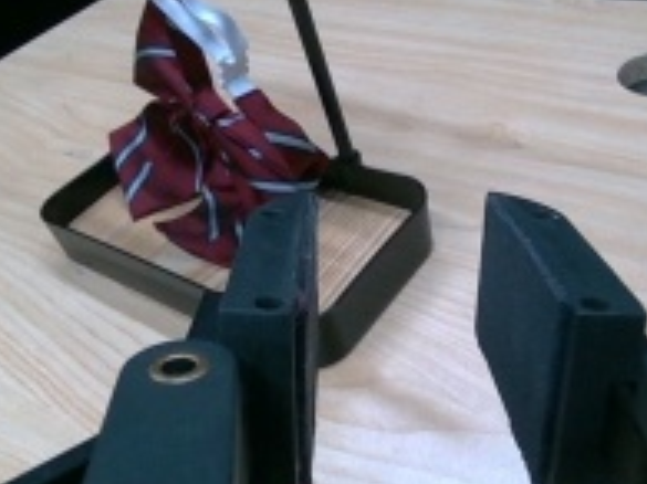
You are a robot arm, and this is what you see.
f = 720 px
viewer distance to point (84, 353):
0.342 m
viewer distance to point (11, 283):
0.398 m
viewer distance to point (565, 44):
0.443 m
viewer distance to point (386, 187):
0.343 m
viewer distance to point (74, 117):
0.532 m
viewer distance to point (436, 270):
0.326 m
